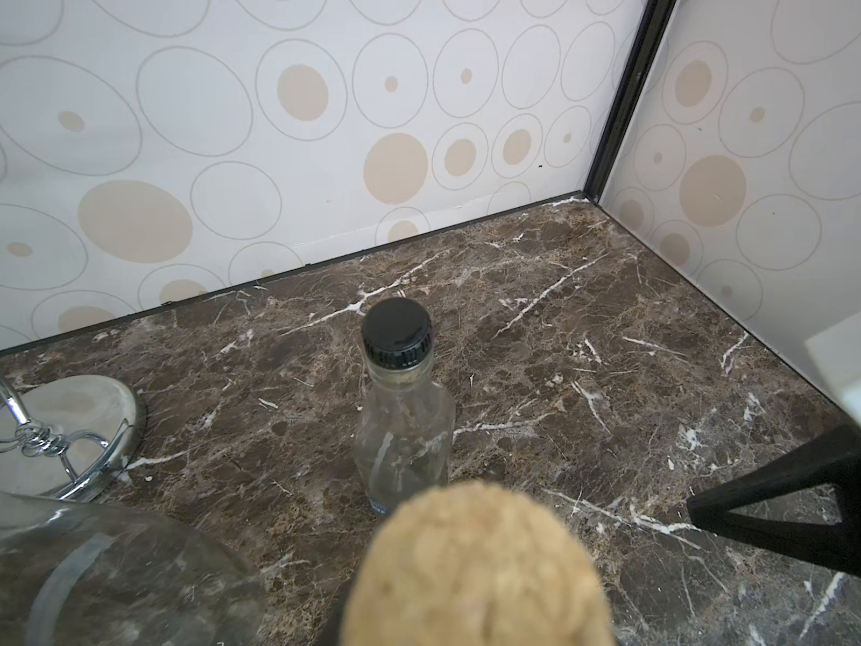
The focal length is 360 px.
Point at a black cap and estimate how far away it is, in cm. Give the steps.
Pixel: (395, 328)
Opposite edges: (397, 297), (397, 369)
Size in the image = 369 - 297 = 72 px
Physical size ~ 2.8 cm
Distance = focal length * physical size / size in the image = 360 * 2.8 / 72 = 14.0 cm
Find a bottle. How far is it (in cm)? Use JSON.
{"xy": [406, 425], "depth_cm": 18.0}
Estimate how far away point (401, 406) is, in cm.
16.9
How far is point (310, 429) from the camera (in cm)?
39.6
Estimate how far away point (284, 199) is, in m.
0.506
